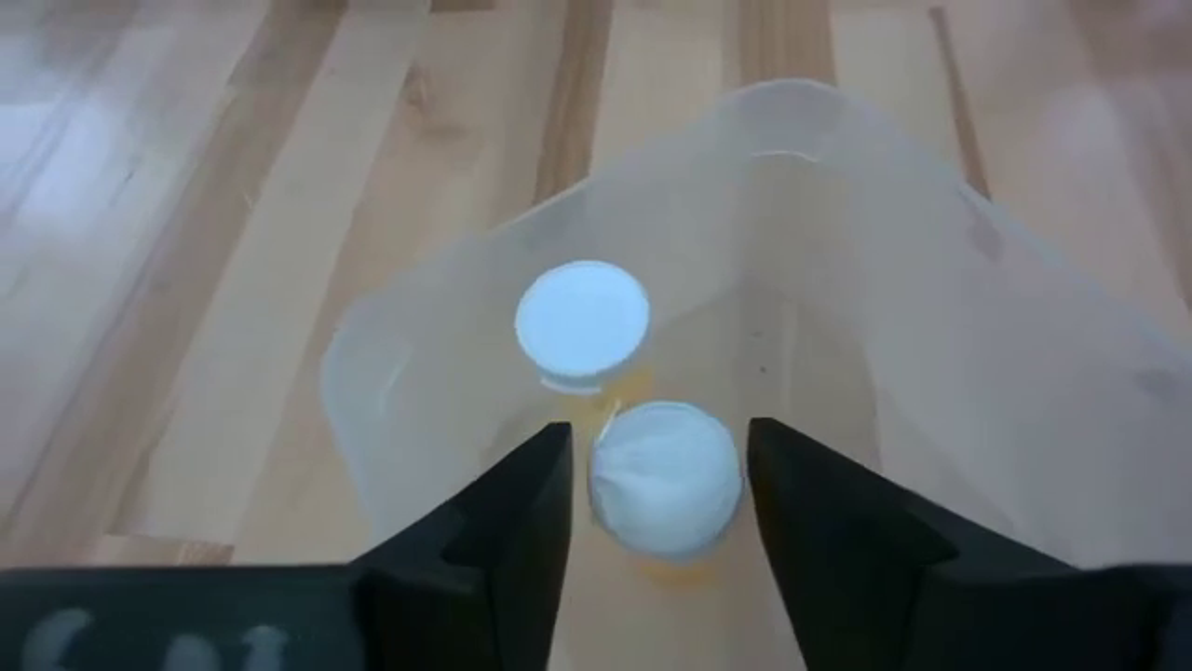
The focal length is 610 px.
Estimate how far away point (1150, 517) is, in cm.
14.4
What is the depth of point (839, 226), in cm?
19.5
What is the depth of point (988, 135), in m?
0.205
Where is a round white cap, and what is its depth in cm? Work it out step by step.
Pixel: (663, 474)
Edges: (641, 550), (689, 405)
Size in pixels = sqrt((689 - 641)**2 + (550 - 405)**2) = 153 px
True size ~ 2.6 cm
Distance from the camera = focal length * true size / size in pixels = 610 * 2.6 / 153 = 10.4 cm
